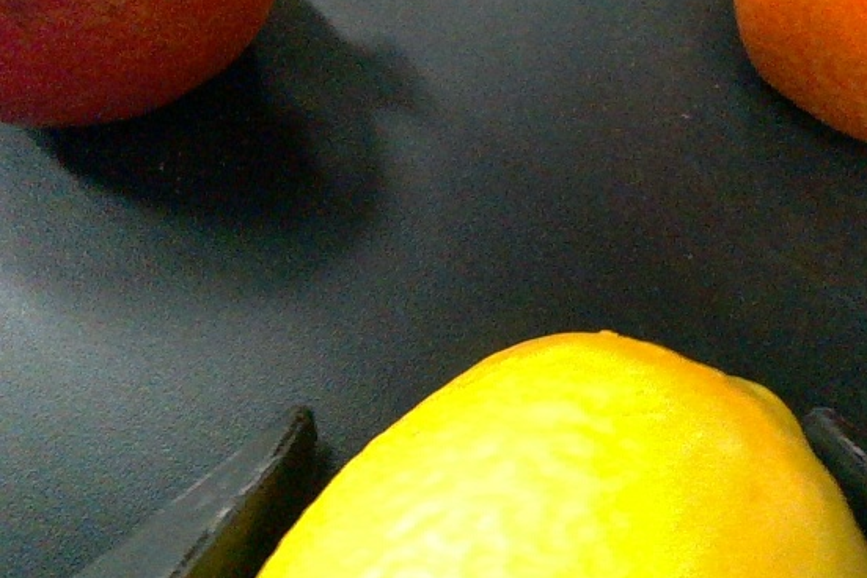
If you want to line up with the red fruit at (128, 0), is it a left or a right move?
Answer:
Confirmed: left.
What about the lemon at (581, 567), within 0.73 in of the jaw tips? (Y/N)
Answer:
N.
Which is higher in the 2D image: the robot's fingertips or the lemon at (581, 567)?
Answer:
The robot's fingertips are higher in the 2D image.
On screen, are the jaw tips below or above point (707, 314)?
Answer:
In the frame, the jaw tips are below point (707, 314).
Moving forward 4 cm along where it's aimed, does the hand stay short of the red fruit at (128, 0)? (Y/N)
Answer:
N.
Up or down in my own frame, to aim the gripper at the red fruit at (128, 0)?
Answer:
You'd move up.
